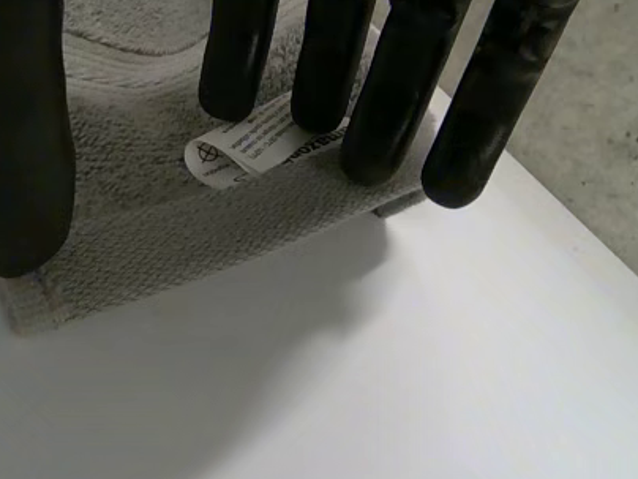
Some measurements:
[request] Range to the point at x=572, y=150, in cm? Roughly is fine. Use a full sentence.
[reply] The picture puts the point at x=572, y=150 at a depth of 55 cm.
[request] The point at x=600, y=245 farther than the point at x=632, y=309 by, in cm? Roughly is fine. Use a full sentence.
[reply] Relative to the point at x=632, y=309, the point at x=600, y=245 is further back by 7 cm.
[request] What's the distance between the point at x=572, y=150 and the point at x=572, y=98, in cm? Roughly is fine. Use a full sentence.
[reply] The point at x=572, y=98 lies at a distance from the point at x=572, y=150 of about 4 cm.
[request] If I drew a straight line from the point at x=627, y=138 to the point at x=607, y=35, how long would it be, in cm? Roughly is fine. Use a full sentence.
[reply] In the real scene, the point at x=627, y=138 and the point at x=607, y=35 are separated by 8 cm, point to point.
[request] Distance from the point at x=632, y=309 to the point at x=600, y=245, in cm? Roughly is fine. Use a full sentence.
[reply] As the crow flies, the point at x=600, y=245 to the point at x=632, y=309 is 8 cm.
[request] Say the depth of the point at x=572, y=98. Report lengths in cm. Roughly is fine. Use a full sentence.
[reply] The range from the camera to the point at x=572, y=98 is 54 cm.
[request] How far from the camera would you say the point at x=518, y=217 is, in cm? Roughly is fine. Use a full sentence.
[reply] From the lens, the point at x=518, y=217 is about 45 cm away.
